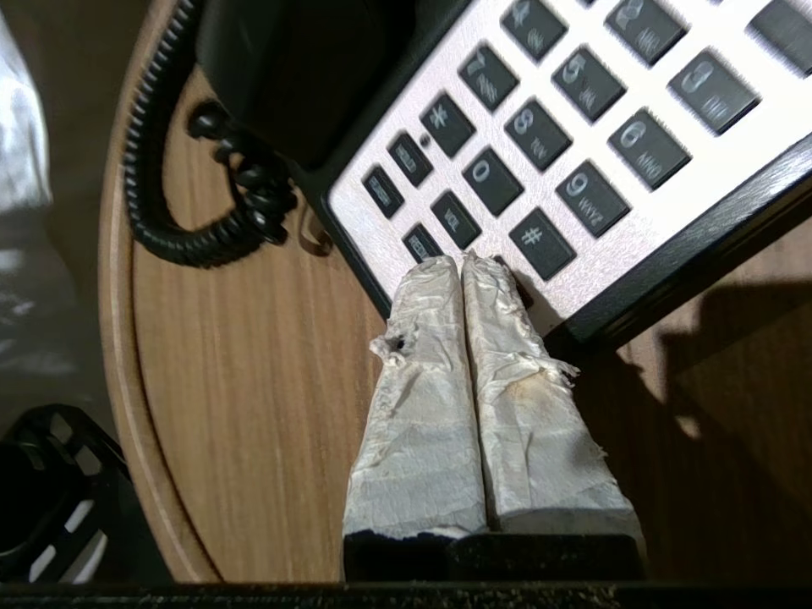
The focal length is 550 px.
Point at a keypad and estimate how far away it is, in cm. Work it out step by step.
Position in the image: (545, 134)
Edge pixels: (517, 112), (557, 158)
Span in pixels = sqrt((557 - 517)^2 + (158 - 112)^2) = 61 px
Actual span ≈ 1.5 cm
Distance = focal length * actual span / span in pixels = 550 * 1.5 / 61 = 13.5 cm
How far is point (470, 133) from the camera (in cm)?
13.6
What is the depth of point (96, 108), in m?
0.41
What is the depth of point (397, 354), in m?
0.09
